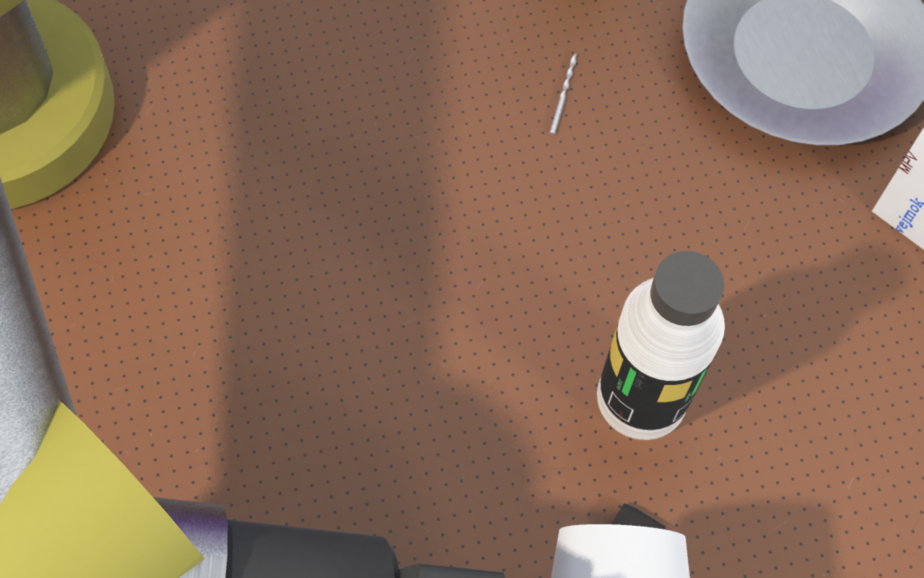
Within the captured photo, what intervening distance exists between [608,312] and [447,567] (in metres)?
0.259

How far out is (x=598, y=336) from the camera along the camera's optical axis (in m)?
0.721

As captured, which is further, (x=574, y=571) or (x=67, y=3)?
(x=67, y=3)

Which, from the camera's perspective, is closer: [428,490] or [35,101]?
[428,490]

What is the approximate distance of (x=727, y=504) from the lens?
2.241ft

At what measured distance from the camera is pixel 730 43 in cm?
79.9

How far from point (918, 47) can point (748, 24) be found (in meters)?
0.099

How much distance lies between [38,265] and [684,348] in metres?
0.353

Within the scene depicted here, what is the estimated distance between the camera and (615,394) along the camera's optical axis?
0.667m

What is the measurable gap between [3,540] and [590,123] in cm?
43.3

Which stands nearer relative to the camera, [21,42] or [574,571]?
[574,571]

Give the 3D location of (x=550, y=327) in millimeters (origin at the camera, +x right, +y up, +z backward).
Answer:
(47, -21, -722)

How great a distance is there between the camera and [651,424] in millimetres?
675

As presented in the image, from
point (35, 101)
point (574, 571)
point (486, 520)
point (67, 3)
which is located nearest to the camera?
point (574, 571)

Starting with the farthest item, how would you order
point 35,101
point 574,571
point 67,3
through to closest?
point 67,3, point 35,101, point 574,571

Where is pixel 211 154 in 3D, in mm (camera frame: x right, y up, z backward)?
(-141, 76, -762)

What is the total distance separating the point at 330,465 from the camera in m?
0.686

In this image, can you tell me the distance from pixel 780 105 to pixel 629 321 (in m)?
0.232

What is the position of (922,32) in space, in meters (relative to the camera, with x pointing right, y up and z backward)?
(0.269, 0.150, -0.793)

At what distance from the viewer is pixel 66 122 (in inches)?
28.65

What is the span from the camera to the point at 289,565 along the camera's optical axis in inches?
19.83

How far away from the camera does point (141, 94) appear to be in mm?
778
